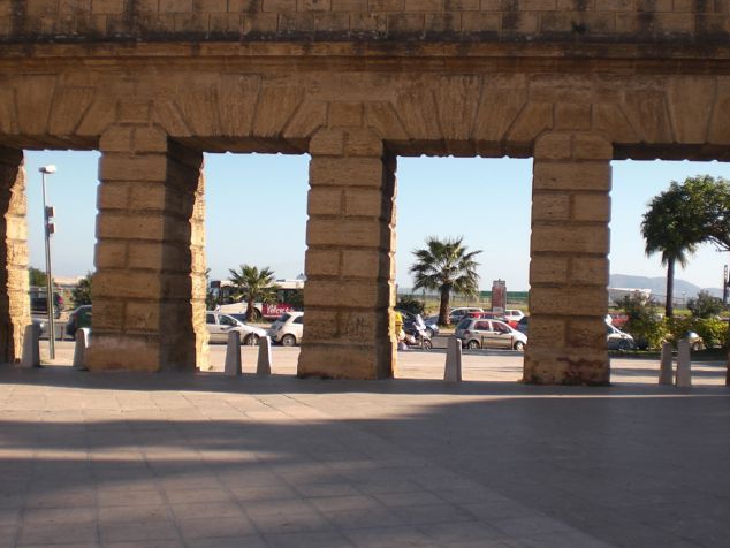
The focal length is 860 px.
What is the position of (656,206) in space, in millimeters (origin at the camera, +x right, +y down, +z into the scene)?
(16756, -3870, 49146)

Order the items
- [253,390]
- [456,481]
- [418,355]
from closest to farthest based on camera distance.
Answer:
1. [456,481]
2. [253,390]
3. [418,355]

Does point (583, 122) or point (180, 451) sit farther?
point (583, 122)

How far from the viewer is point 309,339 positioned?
46.3ft

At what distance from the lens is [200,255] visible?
16306mm

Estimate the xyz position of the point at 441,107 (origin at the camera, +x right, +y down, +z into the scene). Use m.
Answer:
(1.25, -2.72, 13.96)

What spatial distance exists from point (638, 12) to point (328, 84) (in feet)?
16.7

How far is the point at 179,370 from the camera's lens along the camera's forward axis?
50.3 ft

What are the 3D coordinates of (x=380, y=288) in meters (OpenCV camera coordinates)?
(0.26, 0.24, 14.25)

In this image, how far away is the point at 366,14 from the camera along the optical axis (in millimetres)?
13909

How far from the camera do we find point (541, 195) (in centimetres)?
1380

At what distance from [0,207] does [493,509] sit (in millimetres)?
13037

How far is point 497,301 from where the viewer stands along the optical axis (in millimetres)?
40662

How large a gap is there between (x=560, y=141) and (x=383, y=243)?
332 centimetres

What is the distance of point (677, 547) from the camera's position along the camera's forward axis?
5181 millimetres

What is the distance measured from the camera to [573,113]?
45.2 feet

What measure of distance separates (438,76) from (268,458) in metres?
8.36

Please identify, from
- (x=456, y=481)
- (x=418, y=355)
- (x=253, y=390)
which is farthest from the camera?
(x=418, y=355)

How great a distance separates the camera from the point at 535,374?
45.2 ft

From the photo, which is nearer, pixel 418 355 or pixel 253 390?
pixel 253 390

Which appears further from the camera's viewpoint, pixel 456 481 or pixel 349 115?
pixel 349 115

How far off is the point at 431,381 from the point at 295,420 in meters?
5.24

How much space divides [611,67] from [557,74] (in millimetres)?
852
